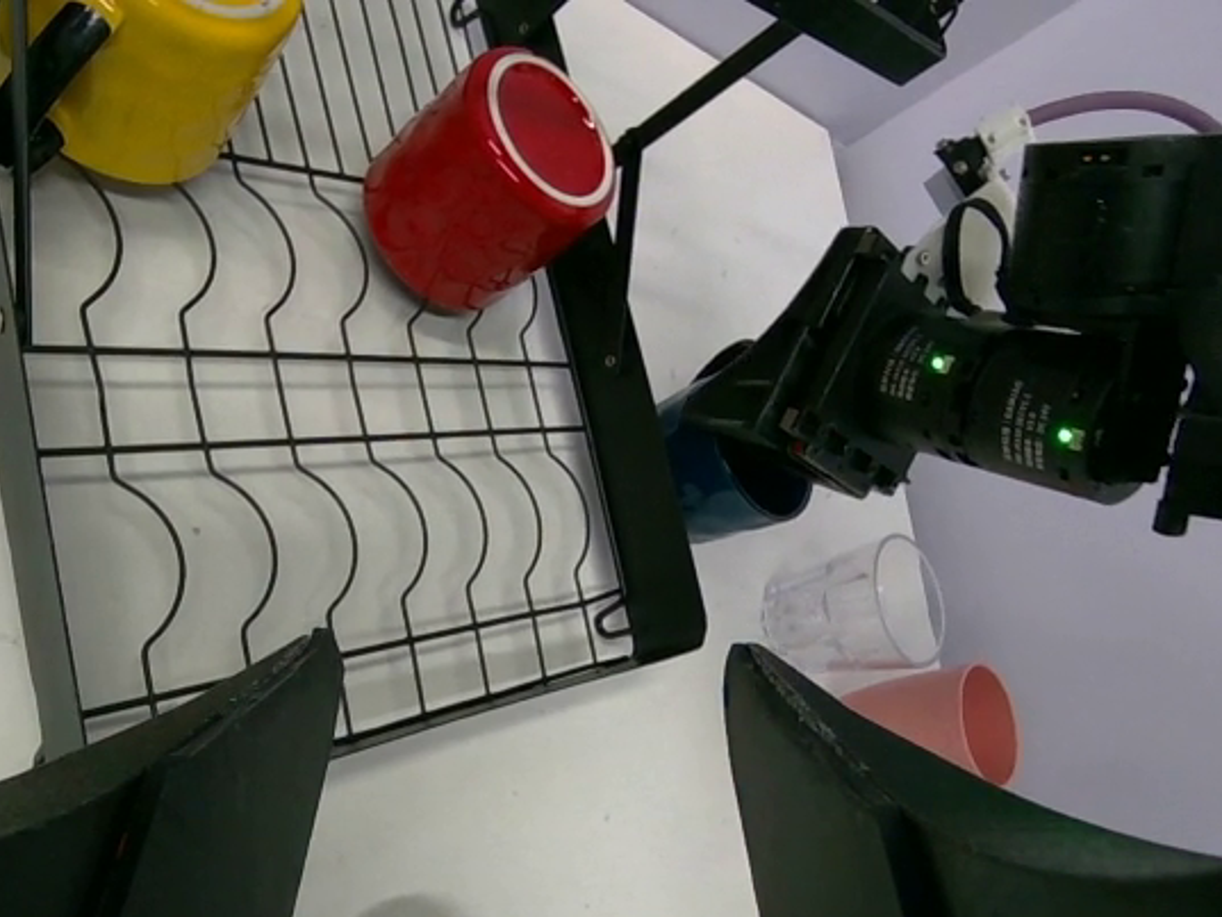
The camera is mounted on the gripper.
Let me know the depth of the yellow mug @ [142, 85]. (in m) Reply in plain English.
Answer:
The distance between the lens and the yellow mug @ [142, 85] is 0.29 m.
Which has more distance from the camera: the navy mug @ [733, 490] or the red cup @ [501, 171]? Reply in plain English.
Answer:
In terms of distance to the camera, between the red cup @ [501, 171] and the navy mug @ [733, 490] the larger belongs to the navy mug.
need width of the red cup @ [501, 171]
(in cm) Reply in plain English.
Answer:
The real-world width of the red cup @ [501, 171] is close to 11 cm.
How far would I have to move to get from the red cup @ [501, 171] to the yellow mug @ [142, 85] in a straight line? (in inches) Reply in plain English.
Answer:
In the real scene, the red cup @ [501, 171] and the yellow mug @ [142, 85] are separated by 5 in, point to point.
